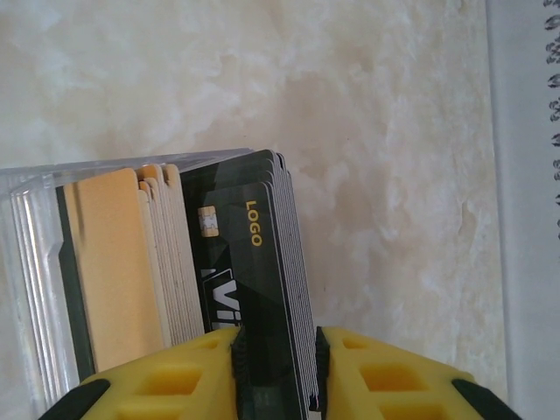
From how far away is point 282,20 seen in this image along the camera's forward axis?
8.51 inches

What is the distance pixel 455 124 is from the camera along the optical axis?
313mm

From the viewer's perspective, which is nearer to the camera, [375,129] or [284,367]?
[284,367]

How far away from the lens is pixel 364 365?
7.0 cm

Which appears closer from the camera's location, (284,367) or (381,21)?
(284,367)

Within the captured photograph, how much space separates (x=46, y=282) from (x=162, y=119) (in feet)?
0.29

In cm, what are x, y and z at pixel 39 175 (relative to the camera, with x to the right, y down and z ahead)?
(-10.1, -1.6, 14.3)

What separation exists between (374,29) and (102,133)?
21.4 centimetres

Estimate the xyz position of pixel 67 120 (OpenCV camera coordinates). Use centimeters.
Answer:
(-9.4, -4.1, 15.0)

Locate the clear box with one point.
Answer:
(35,263)

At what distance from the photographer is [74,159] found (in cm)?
15.1

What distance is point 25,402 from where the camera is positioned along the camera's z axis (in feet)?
0.44

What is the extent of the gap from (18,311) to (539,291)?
427 millimetres

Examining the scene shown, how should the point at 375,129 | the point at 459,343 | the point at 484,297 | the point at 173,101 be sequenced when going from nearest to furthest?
the point at 173,101, the point at 375,129, the point at 459,343, the point at 484,297

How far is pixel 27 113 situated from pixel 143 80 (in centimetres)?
5.2

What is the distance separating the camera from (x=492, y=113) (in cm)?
35.1

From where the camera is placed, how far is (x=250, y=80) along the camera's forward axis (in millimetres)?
201

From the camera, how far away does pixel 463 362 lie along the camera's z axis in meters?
0.30
